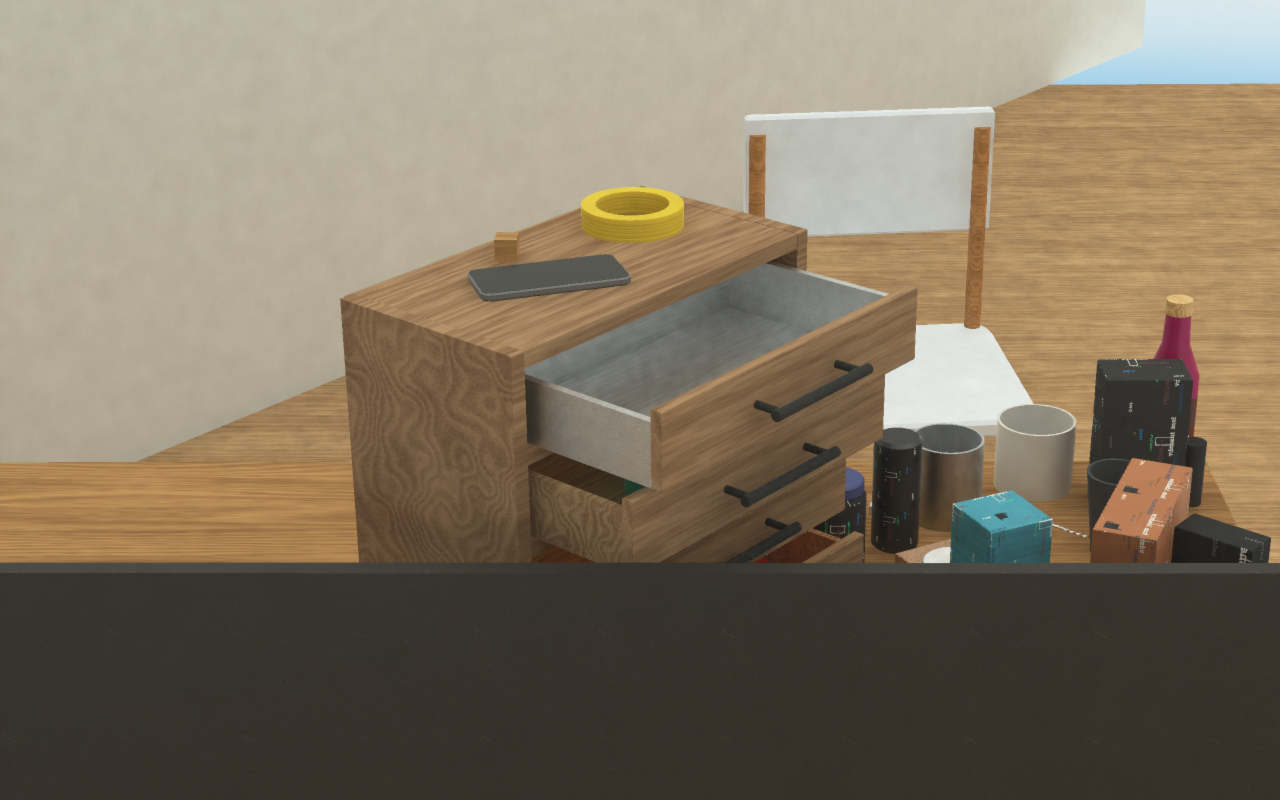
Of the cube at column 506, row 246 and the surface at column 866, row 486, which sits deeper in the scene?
the surface at column 866, row 486
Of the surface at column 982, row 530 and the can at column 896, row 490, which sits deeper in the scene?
the can at column 896, row 490
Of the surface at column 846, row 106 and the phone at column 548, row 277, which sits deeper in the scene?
the surface at column 846, row 106
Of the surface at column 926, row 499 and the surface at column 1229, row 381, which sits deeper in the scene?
the surface at column 1229, row 381
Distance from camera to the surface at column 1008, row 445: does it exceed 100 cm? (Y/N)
Y
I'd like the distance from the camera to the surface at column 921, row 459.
243 cm
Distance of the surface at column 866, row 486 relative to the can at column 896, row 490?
19 cm
